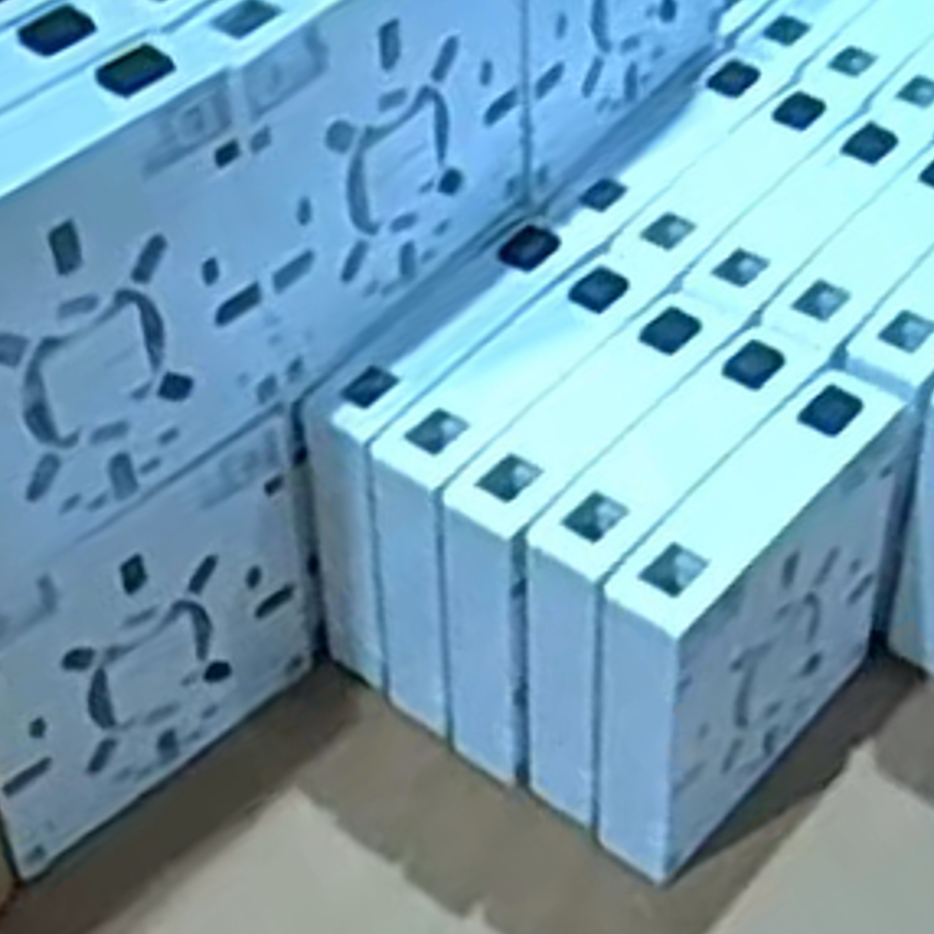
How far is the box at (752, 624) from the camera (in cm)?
46.4
